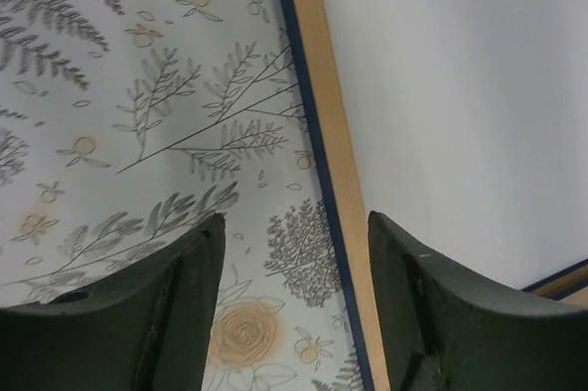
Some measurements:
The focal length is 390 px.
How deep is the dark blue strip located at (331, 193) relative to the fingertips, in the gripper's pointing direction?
~45 millimetres
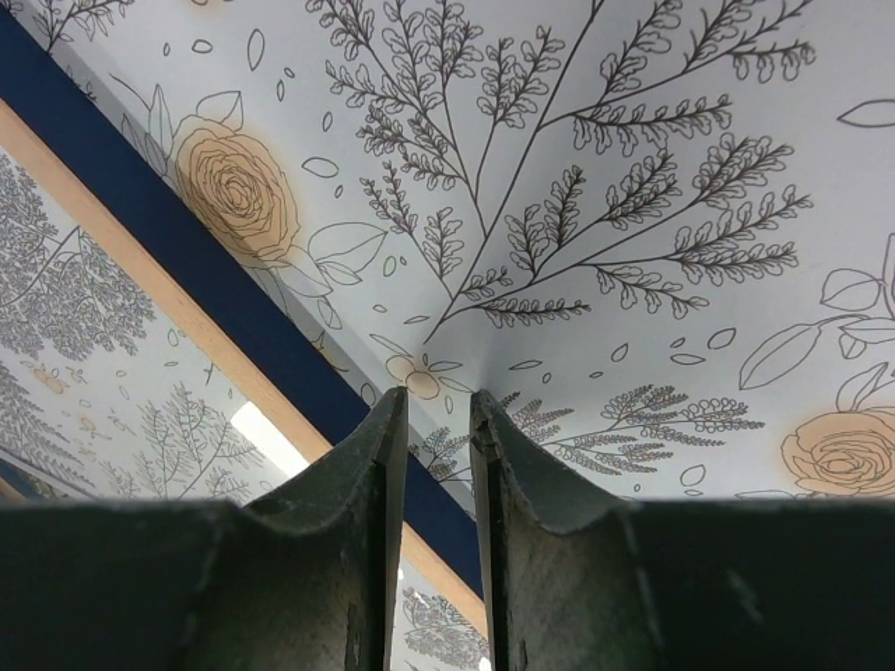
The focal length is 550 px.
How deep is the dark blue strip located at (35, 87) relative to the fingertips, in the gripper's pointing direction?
~59 millimetres
